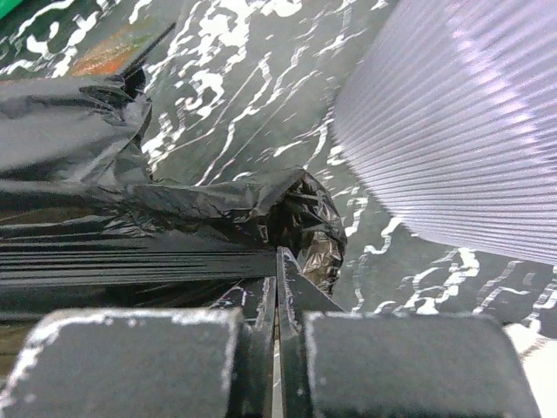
When the surface at (308,302) and the surface at (18,39) are compared by camera distance, the farther is the surface at (18,39).
Of the surface at (259,20) and the surface at (493,86), the one nearer the lens is the surface at (493,86).
From the viewpoint of this photo, the surface at (348,147) is 12 in away.
The distance from the camera to the surface at (274,104) comes out to 13 in.
The distance between the lens and the surface at (83,30) is 12 in.
The direct distance between the surface at (274,104) and the surface at (308,302) works out to 11 in.
